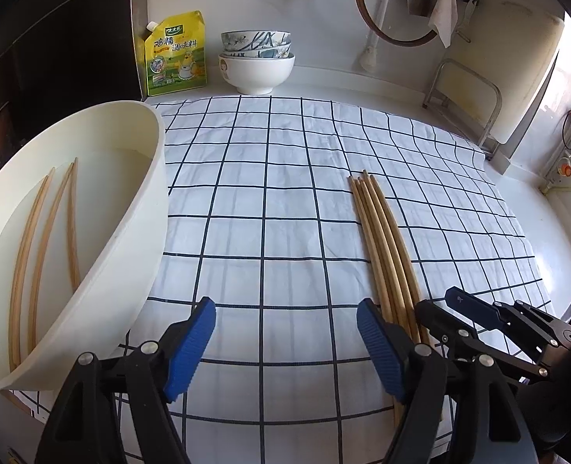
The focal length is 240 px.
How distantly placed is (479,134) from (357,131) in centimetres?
32.9

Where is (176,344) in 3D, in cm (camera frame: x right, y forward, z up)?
(-4.1, 7.5, -4.2)

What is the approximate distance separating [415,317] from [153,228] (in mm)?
188

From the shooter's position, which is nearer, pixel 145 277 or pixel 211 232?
pixel 145 277

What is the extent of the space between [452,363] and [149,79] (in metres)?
0.573

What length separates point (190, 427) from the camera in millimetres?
98

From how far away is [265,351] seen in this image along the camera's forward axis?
0.137 meters

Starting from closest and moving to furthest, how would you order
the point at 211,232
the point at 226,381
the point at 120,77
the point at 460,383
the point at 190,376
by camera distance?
the point at 460,383 < the point at 190,376 < the point at 226,381 < the point at 211,232 < the point at 120,77

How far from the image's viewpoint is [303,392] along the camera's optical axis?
12.2cm

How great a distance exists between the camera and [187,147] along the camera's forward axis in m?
0.258

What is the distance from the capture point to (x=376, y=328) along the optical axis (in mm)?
90

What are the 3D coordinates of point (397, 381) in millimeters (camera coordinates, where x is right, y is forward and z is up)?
(38, 63, -51)

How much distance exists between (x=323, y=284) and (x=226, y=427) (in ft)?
0.393

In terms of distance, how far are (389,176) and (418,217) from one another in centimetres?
6.5

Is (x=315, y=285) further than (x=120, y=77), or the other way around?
(x=120, y=77)

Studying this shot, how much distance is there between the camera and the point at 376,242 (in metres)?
0.195

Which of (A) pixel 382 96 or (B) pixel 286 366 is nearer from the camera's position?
(B) pixel 286 366

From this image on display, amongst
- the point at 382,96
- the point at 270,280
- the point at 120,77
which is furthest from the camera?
the point at 382,96

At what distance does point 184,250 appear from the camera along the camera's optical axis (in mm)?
176

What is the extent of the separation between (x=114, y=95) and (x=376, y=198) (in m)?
0.498

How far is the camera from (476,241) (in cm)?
21.7

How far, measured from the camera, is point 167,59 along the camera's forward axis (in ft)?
1.105

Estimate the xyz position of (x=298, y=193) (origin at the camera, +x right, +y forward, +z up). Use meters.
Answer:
(0.012, 0.224, 0.036)
